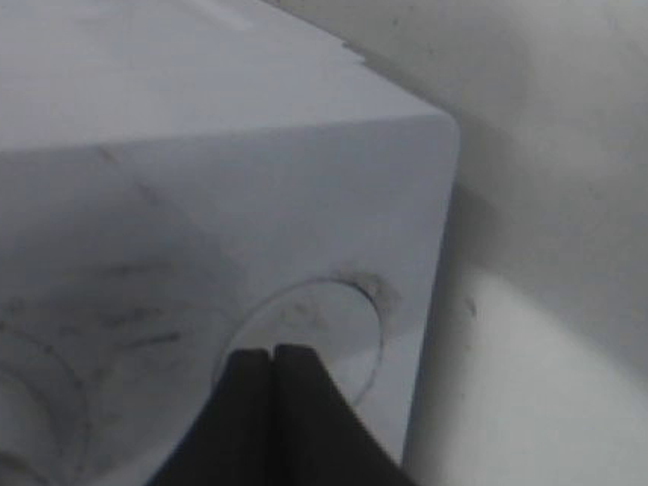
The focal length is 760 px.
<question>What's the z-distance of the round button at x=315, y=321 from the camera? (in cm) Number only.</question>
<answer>13.5</answer>
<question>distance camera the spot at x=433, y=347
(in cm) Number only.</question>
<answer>18.0</answer>
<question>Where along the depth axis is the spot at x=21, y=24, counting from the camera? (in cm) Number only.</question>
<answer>14.5</answer>
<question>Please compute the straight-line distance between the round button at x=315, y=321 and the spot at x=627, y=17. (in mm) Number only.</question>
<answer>71</answer>
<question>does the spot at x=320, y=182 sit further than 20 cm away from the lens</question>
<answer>No.</answer>
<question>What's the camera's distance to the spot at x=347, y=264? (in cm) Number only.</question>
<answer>13.3</answer>
